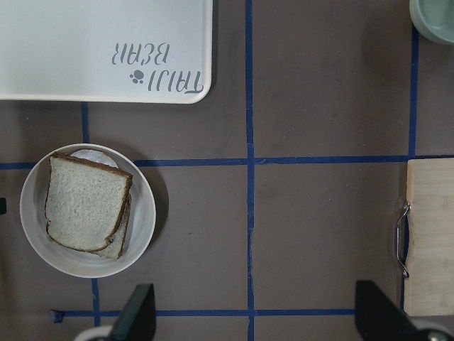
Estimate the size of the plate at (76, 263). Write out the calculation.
Real size ≈ 20.0 cm
Edges: (87, 143), (87, 277)
Size in pixels = 277 - 143 = 134 px
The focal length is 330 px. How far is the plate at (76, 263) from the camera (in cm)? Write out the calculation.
Depth = focal length × real size / size in pixels = 330 × 20.0 / 134 = 49.3 cm
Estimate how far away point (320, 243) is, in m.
0.504
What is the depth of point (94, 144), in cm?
47.1
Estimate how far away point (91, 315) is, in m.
0.525
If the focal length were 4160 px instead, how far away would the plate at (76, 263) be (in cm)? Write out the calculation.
Depth = focal length × real size / size in pixels = 4160 × 20.0 / 134 = 620.9 cm
